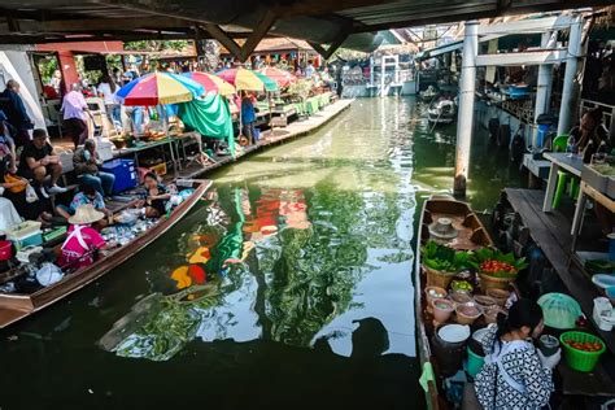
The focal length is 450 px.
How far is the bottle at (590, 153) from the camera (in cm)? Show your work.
Edges: (594, 141), (583, 162)
True size ≈ 34.0 cm
Size in pixels = √((594 − 583)² + (162 − 141)²) = 24 px
Distance from the camera = focal length × true size ÷ size in pixels = 450 × 34.0 ÷ 24 = 637.5 cm
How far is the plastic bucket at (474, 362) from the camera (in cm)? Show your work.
Edges: (469, 346), (474, 377)
True size ≈ 29.0 cm
Size in pixels = √((474 − 469)² + (377 − 346)²) = 31 px
Distance from the camera = focal length × true size ÷ size in pixels = 450 × 29.0 ÷ 31 = 421.0 cm
